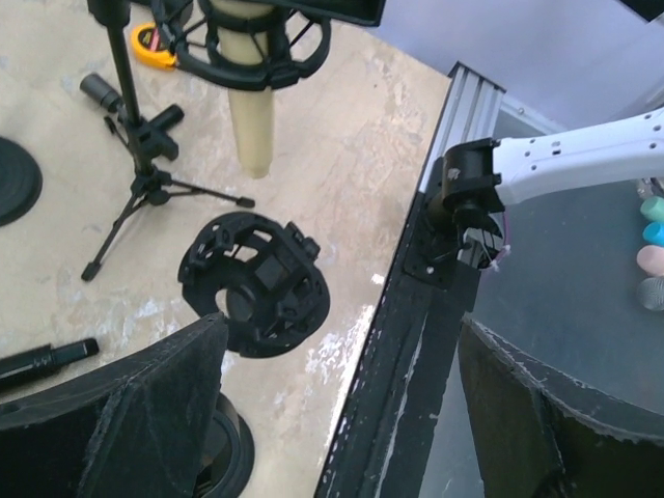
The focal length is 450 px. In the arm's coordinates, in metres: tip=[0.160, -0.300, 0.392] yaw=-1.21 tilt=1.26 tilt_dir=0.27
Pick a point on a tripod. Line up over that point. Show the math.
Tripod: at (143, 136)
Going straight down, the gripper lands at: (253, 407)
Offset right in the picture ≈ -0.129 m
Offset up in the picture ≈ 0.212 m
Picture right, in the arm's axes = (cos(yaw), sin(yaw)) = (cos(-1.21), sin(-1.21)) = (0.353, -0.936)
Picture up, in the arm's axes = (-sin(yaw), cos(yaw)) = (0.936, 0.353)
Move = offset right · picture right + offset up · picture up = -0.129 · (0.353, -0.936) + 0.212 · (0.936, 0.353) = (0.153, 0.196) m
Goal = tip + move = (0.160, -0.300) + (0.153, 0.196) = (0.313, -0.104) m
Distance to move = √(0.153² + 0.196²) = 0.249 m
Lined up before the move (within 0.02 m)? 0.249 ≥ 0.02, so no
